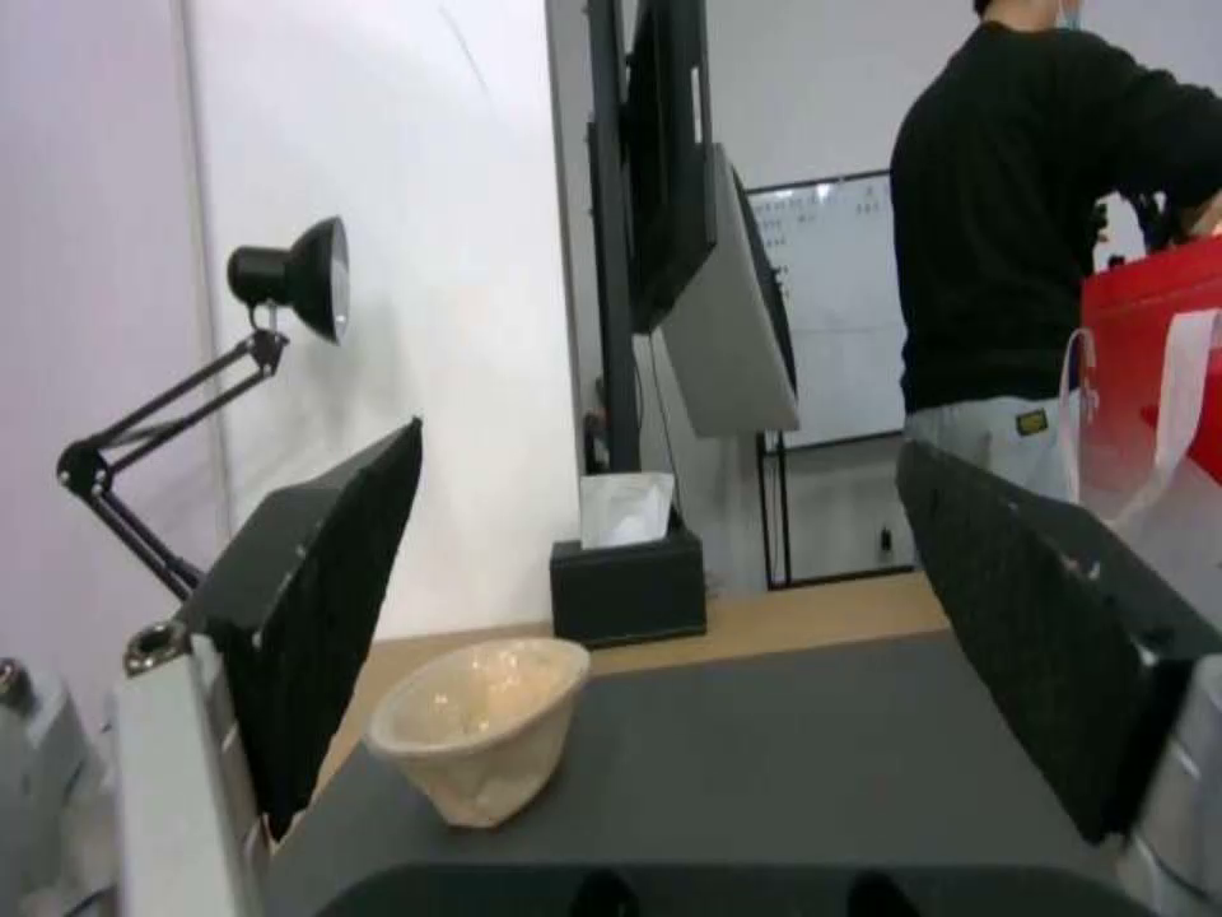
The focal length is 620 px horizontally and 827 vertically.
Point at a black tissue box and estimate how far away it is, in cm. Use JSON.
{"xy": [618, 596], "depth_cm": 79.9}
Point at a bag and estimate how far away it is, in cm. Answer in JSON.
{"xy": [1143, 473], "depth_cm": 51.0}
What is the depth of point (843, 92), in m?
3.114
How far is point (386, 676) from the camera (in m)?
0.804
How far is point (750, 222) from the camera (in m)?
1.925
